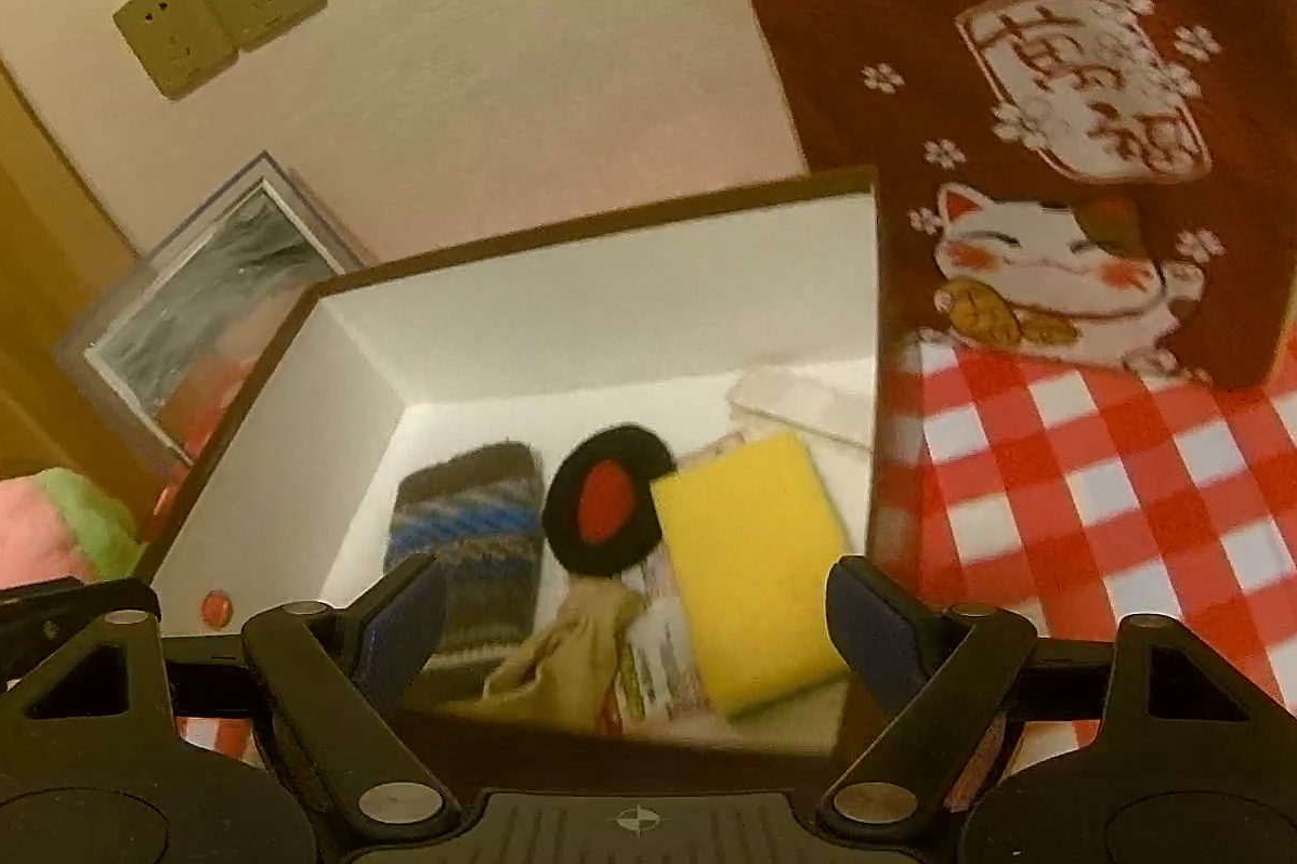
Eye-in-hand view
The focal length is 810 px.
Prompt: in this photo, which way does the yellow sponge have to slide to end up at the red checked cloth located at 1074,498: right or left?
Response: Right

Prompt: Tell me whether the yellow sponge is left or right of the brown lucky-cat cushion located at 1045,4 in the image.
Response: Left

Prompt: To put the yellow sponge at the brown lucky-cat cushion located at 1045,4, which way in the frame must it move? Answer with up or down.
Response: Up

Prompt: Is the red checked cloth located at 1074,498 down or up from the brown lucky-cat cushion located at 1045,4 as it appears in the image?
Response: Down

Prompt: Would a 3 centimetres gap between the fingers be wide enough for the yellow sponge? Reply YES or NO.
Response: NO

